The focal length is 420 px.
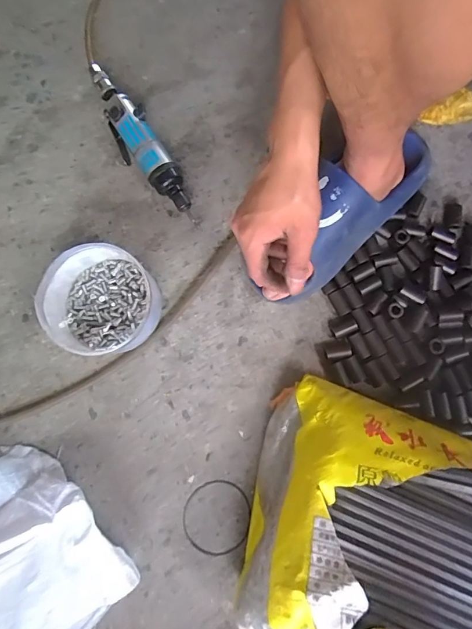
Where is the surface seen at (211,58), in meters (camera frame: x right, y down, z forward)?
(-0.034, -0.370, 0.552)

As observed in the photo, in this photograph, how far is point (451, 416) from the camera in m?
0.495

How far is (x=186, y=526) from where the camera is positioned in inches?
19.89

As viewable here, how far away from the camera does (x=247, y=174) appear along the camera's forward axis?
54.1cm

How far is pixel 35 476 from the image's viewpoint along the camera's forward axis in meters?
0.485

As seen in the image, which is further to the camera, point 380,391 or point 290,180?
point 380,391

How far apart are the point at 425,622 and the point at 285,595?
0.141 m

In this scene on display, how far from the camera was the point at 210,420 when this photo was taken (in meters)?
0.511

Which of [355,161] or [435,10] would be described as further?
[355,161]

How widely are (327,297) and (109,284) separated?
0.872 ft

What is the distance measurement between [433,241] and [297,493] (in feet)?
1.099

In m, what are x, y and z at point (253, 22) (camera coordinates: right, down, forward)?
(0.027, -0.436, 0.560)

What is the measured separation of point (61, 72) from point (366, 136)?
18.20 inches

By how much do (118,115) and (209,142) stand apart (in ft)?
0.405

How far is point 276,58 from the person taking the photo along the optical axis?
552mm

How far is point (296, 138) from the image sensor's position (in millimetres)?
342

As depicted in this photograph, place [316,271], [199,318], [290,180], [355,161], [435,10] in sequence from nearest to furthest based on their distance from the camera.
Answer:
[435,10], [290,180], [355,161], [316,271], [199,318]

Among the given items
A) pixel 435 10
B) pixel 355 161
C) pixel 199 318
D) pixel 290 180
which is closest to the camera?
pixel 435 10

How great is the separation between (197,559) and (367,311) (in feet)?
1.097

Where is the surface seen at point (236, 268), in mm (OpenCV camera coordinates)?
(1, -62, 526)

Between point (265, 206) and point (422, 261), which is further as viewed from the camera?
point (422, 261)

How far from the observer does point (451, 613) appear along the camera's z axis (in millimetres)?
425

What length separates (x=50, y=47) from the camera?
56.0 cm
